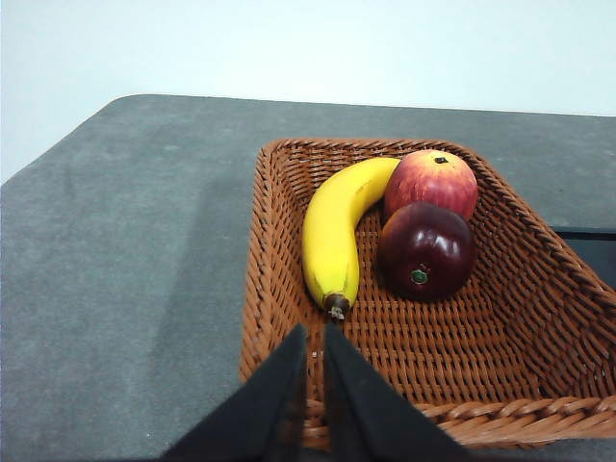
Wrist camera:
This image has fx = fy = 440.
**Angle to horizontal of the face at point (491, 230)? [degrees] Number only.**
66

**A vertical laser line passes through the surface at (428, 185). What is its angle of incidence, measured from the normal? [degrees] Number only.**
42

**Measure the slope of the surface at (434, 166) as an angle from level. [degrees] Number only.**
10

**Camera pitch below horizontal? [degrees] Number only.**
33

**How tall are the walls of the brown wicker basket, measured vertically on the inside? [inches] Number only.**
2.1

